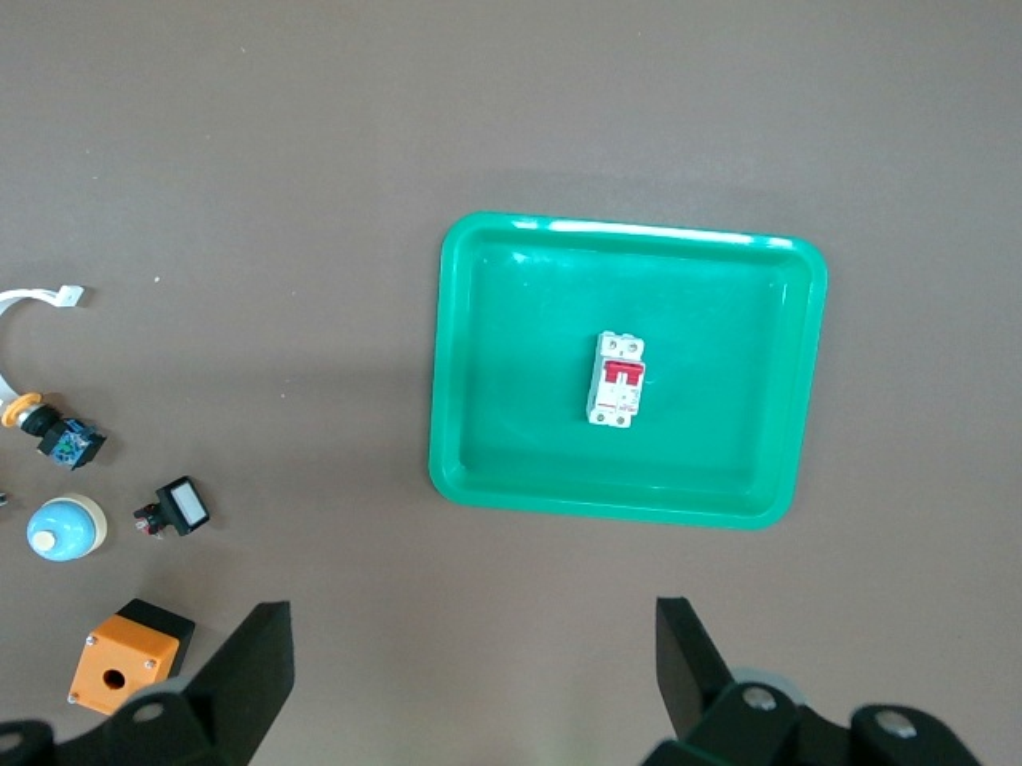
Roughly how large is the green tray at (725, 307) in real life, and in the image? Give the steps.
Real span ≈ 33.0 cm
Opposite edges: (436, 355), (810, 387)
Apparent span = √((810 - 436)² + (387 - 355)²) = 375 px
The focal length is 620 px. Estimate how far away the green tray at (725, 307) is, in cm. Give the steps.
Distance from the camera = focal length × real span / apparent span = 620 × 33.0 / 375 = 54.6 cm
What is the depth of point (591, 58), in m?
0.525
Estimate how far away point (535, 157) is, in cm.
54.1
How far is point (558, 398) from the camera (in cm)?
57.6
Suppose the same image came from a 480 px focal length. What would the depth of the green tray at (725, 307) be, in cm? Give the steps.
Distance from the camera = focal length × real span / apparent span = 480 × 33.0 / 375 = 42.2 cm
